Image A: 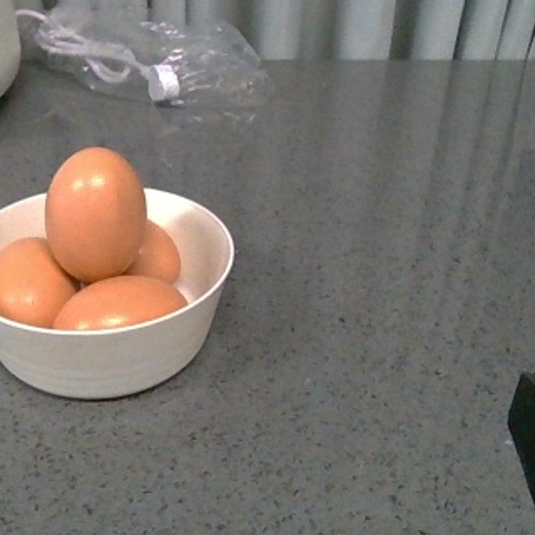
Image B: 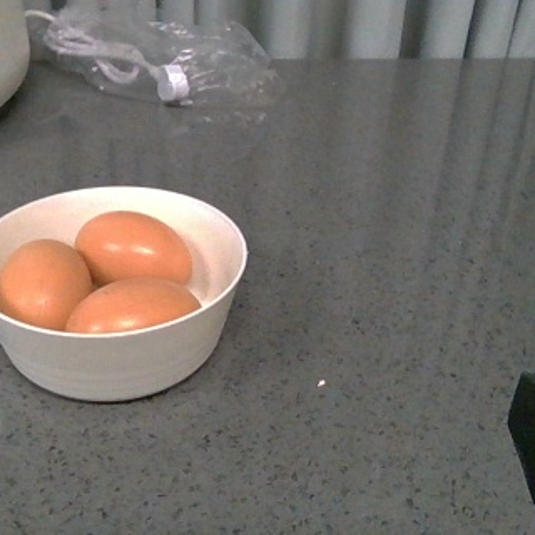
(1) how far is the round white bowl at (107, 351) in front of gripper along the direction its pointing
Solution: Around 0.113 m.
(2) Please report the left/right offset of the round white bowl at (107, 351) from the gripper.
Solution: 0.032 m left.
